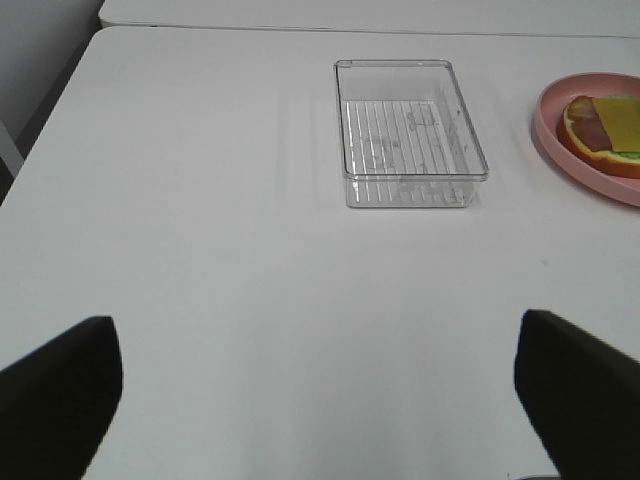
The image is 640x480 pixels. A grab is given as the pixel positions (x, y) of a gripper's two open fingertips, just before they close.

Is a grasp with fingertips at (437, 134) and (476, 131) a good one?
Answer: Yes

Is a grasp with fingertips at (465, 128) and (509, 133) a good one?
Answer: No

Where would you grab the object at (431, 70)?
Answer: [[315, 152], [364, 148]]

